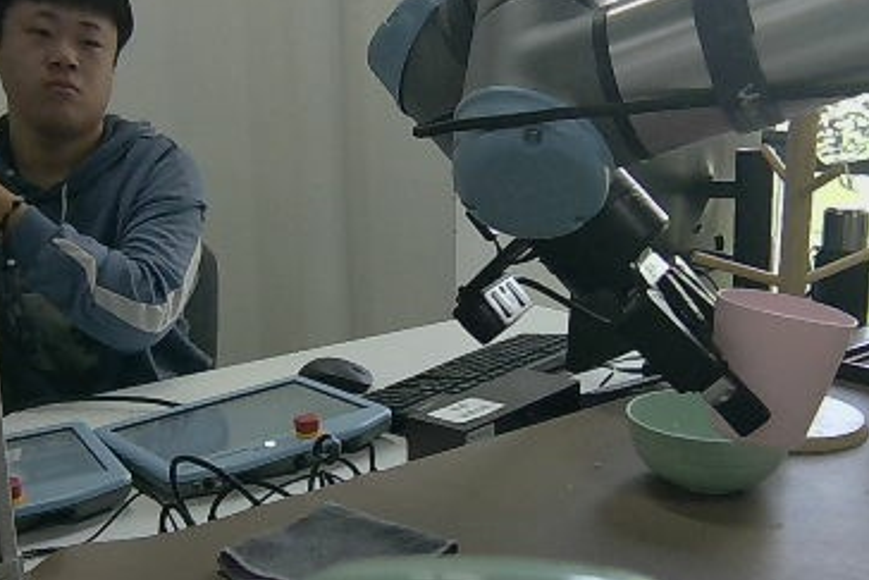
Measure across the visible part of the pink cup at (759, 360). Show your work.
Physical size ≈ 7.0 cm
Edges: (713, 341), (826, 388)
Size in the image = √((826 - 713)² + (388 - 341)²) = 122 px
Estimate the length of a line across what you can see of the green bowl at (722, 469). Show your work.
Physical size ≈ 12.6 cm
Edges: (629, 401), (754, 485)
Size in the image = √((754 - 629)² + (485 - 401)²) = 151 px
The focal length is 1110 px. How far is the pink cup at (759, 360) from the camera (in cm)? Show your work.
Distance from the camera = focal length × physical size / size in the image = 1110 × 7.0 / 122 = 63.7 cm
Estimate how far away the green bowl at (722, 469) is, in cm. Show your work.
Distance from the camera = focal length × physical size / size in the image = 1110 × 12.6 / 151 = 92.6 cm
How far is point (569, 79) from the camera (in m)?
0.565
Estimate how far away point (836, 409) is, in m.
1.069
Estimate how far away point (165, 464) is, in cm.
118.1
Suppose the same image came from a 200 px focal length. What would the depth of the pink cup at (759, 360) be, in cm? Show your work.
Distance from the camera = focal length × physical size / size in the image = 200 × 7.0 / 122 = 11.5 cm
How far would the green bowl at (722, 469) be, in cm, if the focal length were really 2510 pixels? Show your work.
Distance from the camera = focal length × physical size / size in the image = 2510 × 12.6 / 151 = 209.4 cm
